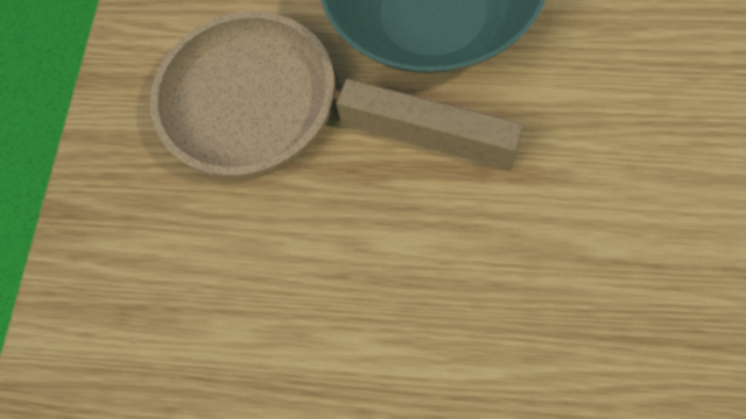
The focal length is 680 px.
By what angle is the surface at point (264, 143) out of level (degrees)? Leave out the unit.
0
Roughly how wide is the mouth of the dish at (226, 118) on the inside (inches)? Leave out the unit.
2.9
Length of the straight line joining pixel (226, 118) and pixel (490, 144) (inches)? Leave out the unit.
4.5
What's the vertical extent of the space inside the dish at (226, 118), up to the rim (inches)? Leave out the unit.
0.4
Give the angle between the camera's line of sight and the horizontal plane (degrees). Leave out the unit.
68
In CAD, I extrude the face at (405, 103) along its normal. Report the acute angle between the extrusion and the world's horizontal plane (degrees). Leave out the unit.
90
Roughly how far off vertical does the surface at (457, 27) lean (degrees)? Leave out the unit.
90
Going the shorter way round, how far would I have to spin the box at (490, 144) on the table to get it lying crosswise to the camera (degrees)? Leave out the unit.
19
